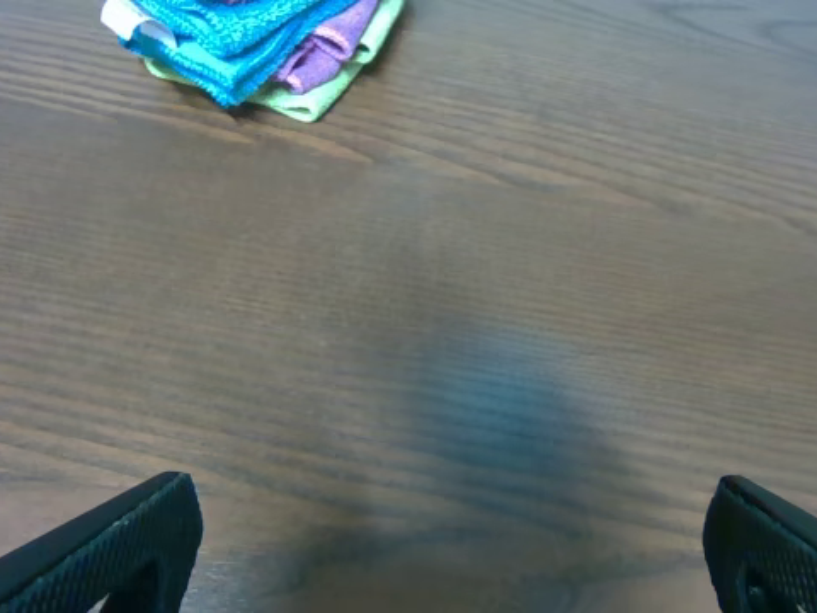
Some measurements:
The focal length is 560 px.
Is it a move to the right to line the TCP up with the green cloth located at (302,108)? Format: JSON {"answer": false}
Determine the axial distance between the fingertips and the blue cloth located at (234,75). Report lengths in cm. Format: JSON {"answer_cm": 21.1}
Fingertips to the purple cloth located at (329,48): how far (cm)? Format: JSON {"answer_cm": 27.1}
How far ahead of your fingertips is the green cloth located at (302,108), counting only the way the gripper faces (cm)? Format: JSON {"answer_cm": 24.5}
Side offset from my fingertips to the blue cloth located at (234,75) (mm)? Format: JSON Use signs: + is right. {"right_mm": -101}
